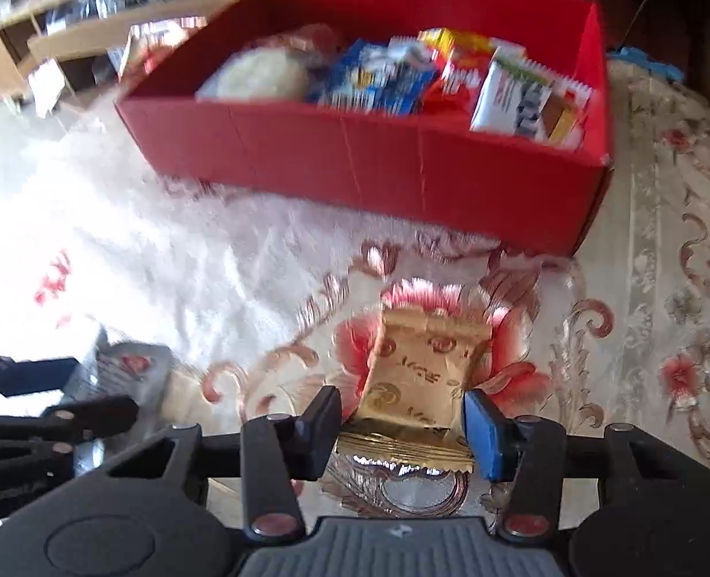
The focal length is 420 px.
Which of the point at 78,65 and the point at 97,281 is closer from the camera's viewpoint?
the point at 97,281

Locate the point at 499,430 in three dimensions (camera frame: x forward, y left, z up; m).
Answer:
(0.095, -0.034, -0.034)

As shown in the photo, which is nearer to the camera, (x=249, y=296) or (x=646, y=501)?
(x=646, y=501)

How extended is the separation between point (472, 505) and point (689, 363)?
12.5 cm

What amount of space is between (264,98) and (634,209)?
8.72 inches

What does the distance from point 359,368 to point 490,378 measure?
5.9cm

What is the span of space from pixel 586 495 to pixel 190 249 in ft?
0.80

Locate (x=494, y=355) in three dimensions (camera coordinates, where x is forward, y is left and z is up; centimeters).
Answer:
(18.4, -6.2, -3.0)

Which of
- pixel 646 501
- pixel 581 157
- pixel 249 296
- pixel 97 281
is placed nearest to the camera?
pixel 646 501

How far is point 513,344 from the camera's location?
18.4cm

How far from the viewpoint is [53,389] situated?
7.20 inches

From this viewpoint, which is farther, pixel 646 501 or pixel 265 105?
pixel 265 105

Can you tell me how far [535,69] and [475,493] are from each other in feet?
0.69

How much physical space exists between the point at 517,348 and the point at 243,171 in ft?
0.59

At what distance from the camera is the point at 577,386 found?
0.554ft

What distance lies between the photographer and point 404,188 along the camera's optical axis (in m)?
0.20

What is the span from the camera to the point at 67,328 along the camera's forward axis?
231 millimetres

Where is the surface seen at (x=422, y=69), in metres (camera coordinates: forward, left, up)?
(0.241, -0.039, 0.136)

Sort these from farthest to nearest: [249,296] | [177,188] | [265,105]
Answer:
[177,188]
[249,296]
[265,105]

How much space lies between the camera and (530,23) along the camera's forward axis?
0.25m

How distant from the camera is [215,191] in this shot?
26.3cm

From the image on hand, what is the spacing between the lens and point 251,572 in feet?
0.15

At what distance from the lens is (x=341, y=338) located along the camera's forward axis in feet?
0.66
